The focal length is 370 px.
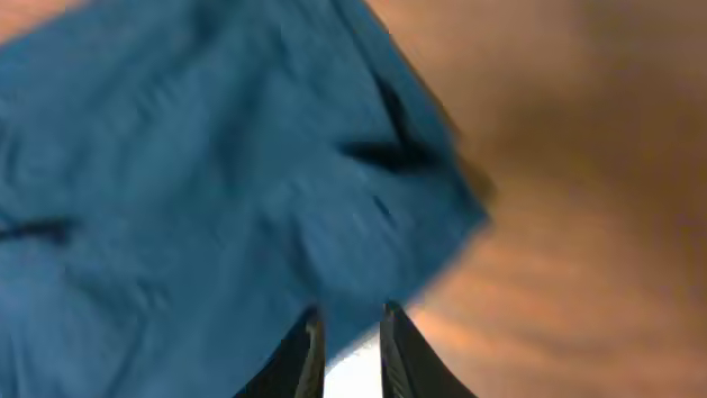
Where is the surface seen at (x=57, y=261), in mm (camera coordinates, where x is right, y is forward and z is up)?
(-203, 246, -43)

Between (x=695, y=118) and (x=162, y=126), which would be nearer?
(x=695, y=118)

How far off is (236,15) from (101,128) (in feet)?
0.393

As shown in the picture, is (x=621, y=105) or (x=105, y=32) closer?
(x=621, y=105)

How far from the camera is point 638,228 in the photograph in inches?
7.42

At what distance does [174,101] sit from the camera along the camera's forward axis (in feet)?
0.769

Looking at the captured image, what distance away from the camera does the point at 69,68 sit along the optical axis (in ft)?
0.820

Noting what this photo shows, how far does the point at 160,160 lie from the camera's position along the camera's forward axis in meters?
0.235

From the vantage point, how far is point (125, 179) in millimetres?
239

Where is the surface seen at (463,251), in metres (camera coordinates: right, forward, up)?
(0.061, 0.203, -0.029)

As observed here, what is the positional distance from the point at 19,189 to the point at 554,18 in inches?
14.30

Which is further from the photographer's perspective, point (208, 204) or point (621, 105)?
point (208, 204)

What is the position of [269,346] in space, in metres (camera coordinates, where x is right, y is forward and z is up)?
(-0.051, 0.219, -0.089)

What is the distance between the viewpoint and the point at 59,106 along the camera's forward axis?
25.0 centimetres

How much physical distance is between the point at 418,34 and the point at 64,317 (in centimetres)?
29.6

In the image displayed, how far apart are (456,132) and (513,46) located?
56 mm

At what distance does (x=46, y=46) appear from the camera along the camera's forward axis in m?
0.254

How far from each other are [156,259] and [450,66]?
216 mm

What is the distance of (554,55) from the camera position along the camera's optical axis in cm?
19.9

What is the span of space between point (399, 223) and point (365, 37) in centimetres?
11.1

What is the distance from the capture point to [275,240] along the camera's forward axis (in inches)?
8.64
